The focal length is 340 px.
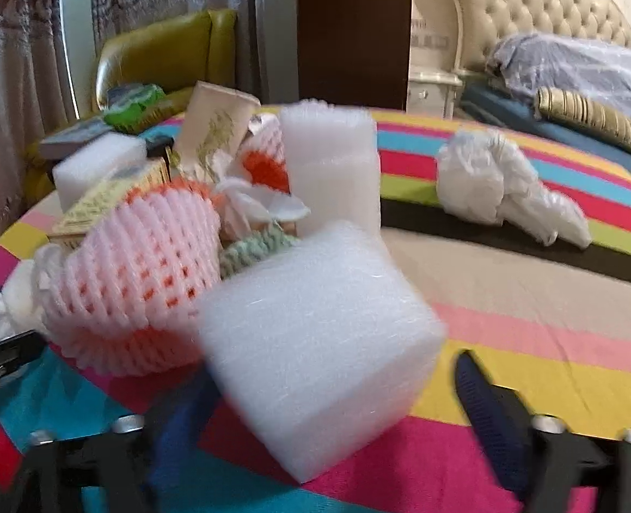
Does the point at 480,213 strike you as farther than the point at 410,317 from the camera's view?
Yes

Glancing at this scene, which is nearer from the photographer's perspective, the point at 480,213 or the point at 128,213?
the point at 128,213

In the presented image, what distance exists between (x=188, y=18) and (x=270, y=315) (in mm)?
1847

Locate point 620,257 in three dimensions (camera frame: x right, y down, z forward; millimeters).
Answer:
(252, -2, 192)

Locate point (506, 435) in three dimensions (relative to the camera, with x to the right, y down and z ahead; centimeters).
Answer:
(4.9, 4.7, 6.7)

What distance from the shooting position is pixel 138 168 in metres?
0.233

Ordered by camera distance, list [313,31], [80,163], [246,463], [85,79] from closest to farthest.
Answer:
[246,463] < [80,163] < [313,31] < [85,79]

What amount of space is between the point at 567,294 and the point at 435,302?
9.4 centimetres

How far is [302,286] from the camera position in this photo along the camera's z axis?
9.7 cm

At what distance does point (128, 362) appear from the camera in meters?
0.129

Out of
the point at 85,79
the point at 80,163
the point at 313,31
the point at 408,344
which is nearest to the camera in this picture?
the point at 408,344

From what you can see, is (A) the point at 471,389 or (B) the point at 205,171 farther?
(B) the point at 205,171

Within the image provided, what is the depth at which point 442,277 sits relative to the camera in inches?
7.43

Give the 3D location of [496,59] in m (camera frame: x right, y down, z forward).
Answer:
(0.900, -1.028, 1.313)

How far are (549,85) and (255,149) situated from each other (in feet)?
5.473

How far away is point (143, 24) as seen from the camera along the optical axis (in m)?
1.480

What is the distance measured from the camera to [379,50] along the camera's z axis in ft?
2.259

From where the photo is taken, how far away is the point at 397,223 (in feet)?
0.773

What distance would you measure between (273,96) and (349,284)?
1718 millimetres

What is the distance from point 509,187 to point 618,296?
0.114 metres

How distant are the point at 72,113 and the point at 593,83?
281.2 cm

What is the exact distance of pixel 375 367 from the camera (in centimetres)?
8.4

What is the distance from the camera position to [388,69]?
71.5cm
